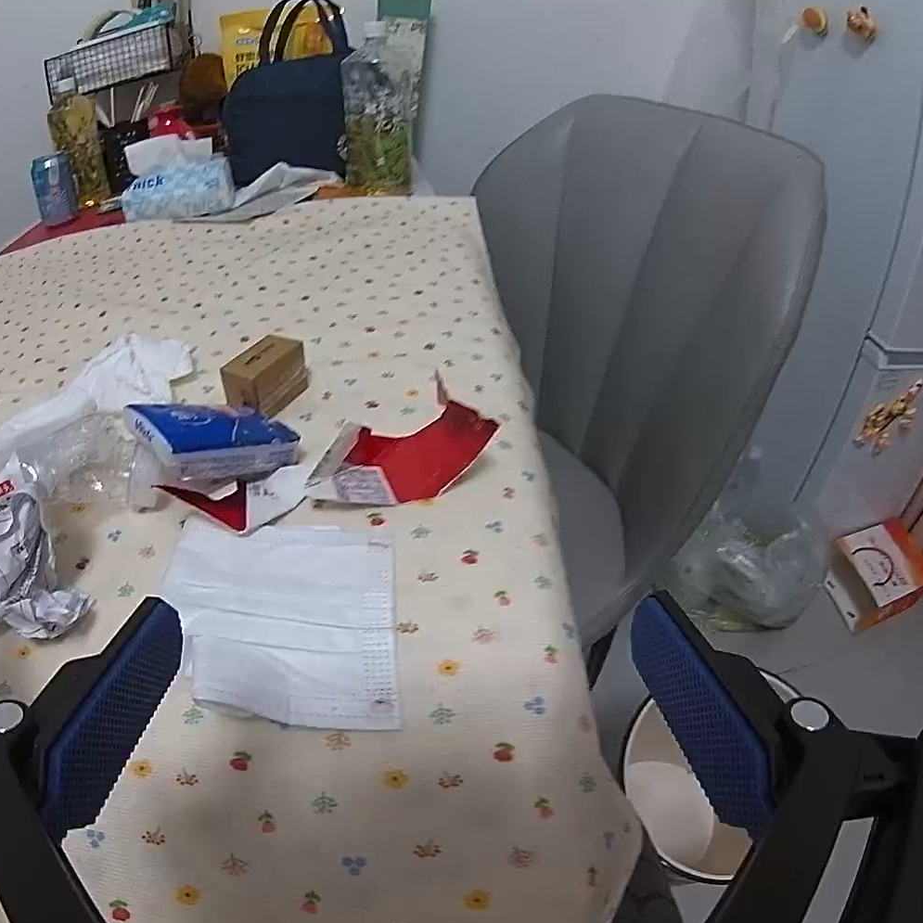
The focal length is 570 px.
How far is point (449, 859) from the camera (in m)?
0.142
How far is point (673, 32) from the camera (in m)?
0.856
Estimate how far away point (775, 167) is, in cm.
43.3
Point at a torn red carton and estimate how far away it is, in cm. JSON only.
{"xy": [423, 458], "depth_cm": 29.0}
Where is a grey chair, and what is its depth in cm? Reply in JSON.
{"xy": [664, 319], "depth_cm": 57.8}
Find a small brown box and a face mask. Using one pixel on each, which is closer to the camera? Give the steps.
Small brown box: pixel (265, 370), depth ≈ 30.4 cm
Face mask: pixel (302, 625), depth ≈ 20.8 cm
Comparison: 20.8 < 30.4
Closer: face mask
